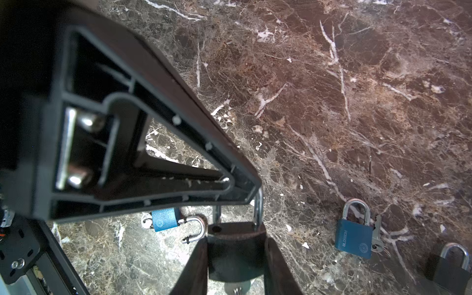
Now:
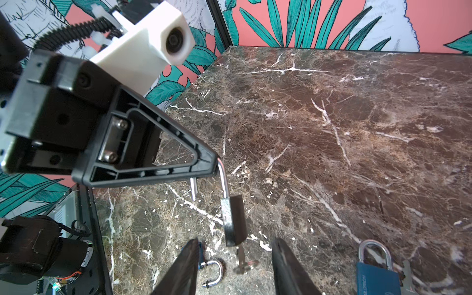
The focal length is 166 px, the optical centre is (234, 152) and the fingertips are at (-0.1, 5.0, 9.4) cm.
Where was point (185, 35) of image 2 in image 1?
out of view
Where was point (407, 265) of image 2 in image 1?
[379, 219]
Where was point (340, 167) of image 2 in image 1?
[339, 121]
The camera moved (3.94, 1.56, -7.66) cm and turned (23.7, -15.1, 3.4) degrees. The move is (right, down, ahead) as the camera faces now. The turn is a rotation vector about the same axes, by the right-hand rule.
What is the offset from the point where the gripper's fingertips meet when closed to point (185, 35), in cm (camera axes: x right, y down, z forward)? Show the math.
In image 1: out of view, so can't triangulate
Depth by eye ≈ 14.3 cm
Right of the camera ≈ -4.2 cm
Down from the camera ≈ -9.5 cm
Offset = (right, down, depth) - fingertips = (-4.2, -9.5, 14.3) - (-0.1, 5.0, 9.4) = (-4.1, -14.5, 4.9) cm
Would the fingertips close on that exact spot? no
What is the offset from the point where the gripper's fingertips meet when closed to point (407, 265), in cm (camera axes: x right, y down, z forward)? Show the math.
In image 1: (379, 219)
Lens distortion: small
With the camera's turn undone = (379, 219) rotated by (-23.7, 15.1, -3.4) degrees = (596, 368)
Parallax in x = 596 - 407 = 189 px
Pixels from centre = 596 - 234 = 362 px
Depth = (focal length × move right - pixels from centre × move ahead) / parallax = (166 × 3.94 - 362 × (-7.66)) / 189 = (654.04 - (-2772.92)) / 189 = 3426.96 / 189 = 18.1 cm
Right of the camera ≈ 19.2 cm
Down from the camera ≈ 11.5 cm
Offset = (right, down, depth) - fingertips = (19.2, 11.5, 18.1) - (-0.1, 5.0, 9.4) = (19.3, 6.5, 8.7) cm
Would the fingertips close on that exact spot? no
